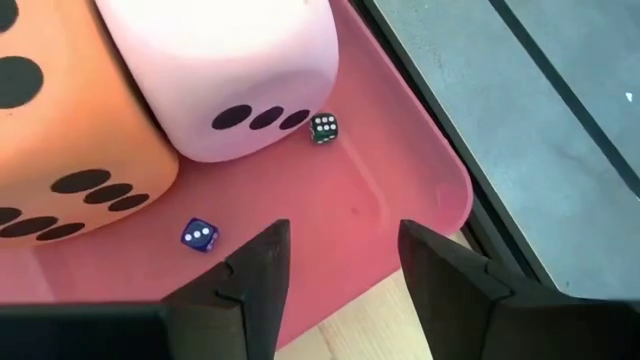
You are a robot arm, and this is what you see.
Q: If the orange die near (90, 160) were pushed to the left in the image, would it end up nearer the photo's centre?
A: No
Q: Dragging the mouse pointer from the small green die near (323, 121) to the small blue die near (201, 233) in this image, which way would it move, left or right?
A: Left
Q: Scanning the photo from its right edge to its left, does the centre come after or before the small blue die near (201, 233)?
A: Before
Q: With view-space z negative in front of the camera, would the small green die near (323, 121) or the orange die near (90, 160) have a z of greater magnitude? Answer the small green die near (323, 121) or the orange die near (90, 160).
A: The small green die
Q: Quick one: tapping the orange die near (90, 160) to move it nearer the small green die near (323, 121). left or right side, as seen in the image?
A: Left
